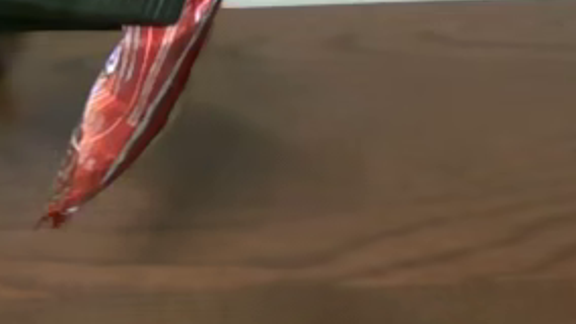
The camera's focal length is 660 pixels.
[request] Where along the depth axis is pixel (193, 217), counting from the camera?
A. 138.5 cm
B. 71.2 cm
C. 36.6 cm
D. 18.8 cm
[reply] C
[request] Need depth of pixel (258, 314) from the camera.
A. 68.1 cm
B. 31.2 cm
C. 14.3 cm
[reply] B
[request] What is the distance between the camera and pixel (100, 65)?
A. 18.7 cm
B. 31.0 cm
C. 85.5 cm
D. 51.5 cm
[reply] D
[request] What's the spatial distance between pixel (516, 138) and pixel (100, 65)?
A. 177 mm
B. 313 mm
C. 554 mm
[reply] B
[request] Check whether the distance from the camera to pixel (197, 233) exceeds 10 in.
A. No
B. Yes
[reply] B
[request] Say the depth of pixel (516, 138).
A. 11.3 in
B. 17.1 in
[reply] B
